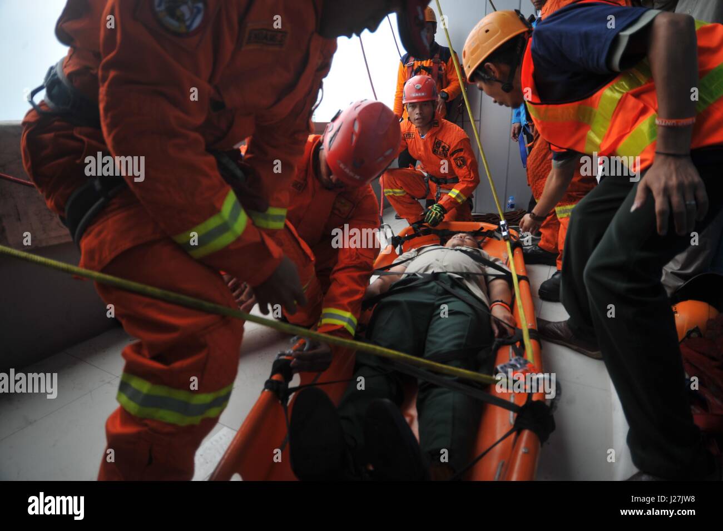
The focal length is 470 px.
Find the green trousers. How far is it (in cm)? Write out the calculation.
Position in the image: (426, 340)
Edges: (421, 449), (441, 274)
Size in the image = sqrt((441 - 421)**2 + (449 - 274)**2) = 176 px
True size ~ 48.9 cm
Depth = focal length * true size / size in the image = 470 * 48.9 / 176 = 130.6 cm
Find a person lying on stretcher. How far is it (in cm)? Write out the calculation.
Position in the image: (378, 391)
Edges: (343, 477), (484, 252)
Size in the image = sqrt((484 - 343)**2 + (477 - 252)**2) = 266 px
True size ~ 69.9 cm
Depth = focal length * true size / size in the image = 470 * 69.9 / 266 = 123.5 cm
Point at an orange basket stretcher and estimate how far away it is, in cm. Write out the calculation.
Position in the image: (496, 421)
Edges: (210, 479), (537, 346)
Size in the image = sqrt((537 - 210)**2 + (479 - 346)**2) = 353 px
True size ~ 80.0 cm
Depth = focal length * true size / size in the image = 470 * 80.0 / 353 = 106.5 cm
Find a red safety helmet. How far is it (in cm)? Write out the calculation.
Position in the image: (361, 142)
Edges: (340, 180), (382, 103)
Size in the image = sqrt((382 - 340)**2 + (180 - 103)**2) = 88 px
True size ~ 26.6 cm
Depth = focal length * true size / size in the image = 470 * 26.6 / 88 = 142.1 cm
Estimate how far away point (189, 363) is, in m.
0.779
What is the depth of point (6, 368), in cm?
158.7
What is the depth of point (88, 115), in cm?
82.5
